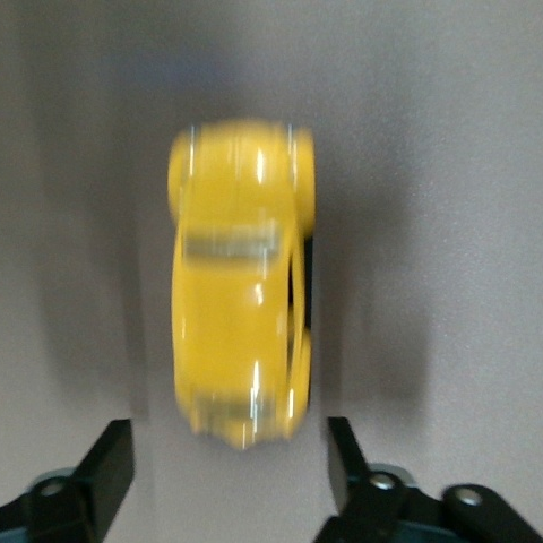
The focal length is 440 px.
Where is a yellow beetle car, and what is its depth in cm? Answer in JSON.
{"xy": [240, 295], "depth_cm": 11.7}
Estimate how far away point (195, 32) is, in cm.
14.4
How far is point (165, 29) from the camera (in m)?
0.14
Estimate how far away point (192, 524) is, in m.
0.17
